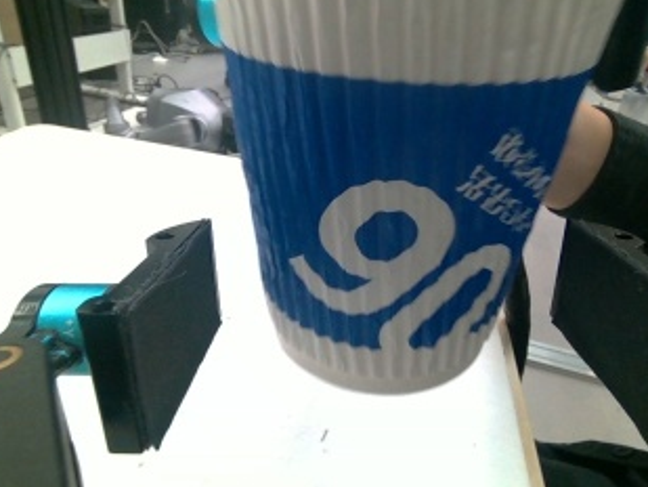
| the point at <646, 192> to the point at <326, 221> depth separation (centimetres) | 19.9 |
| the point at <298, 343> to the point at <552, 135> depth separation (centimetres) | 2.3 |
| the point at <168, 133> to the point at <584, 263> depth separation (centimetres) | 175.9 |
| the point at <168, 133> to the point at <596, 252> dist (centimetres) | 194.5 |
